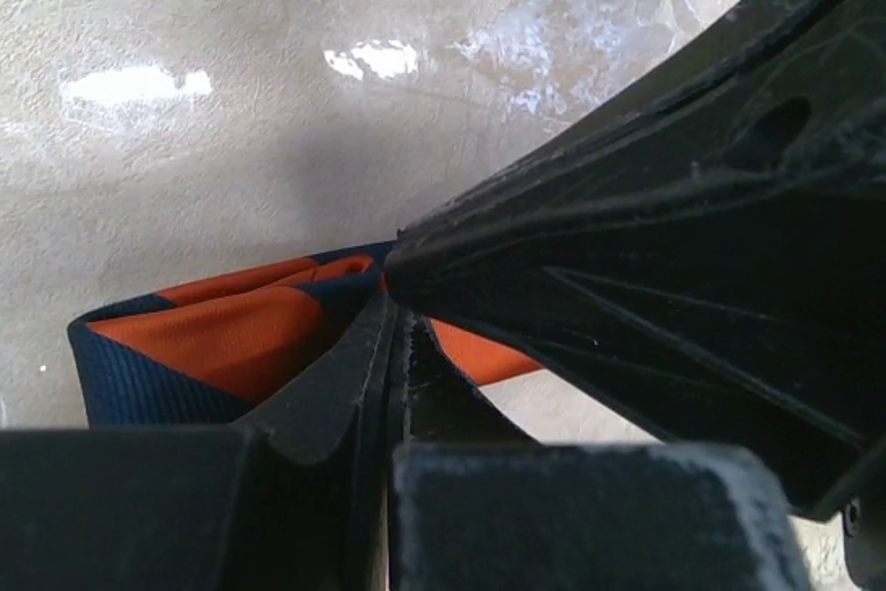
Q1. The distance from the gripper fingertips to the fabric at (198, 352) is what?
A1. 5 cm.

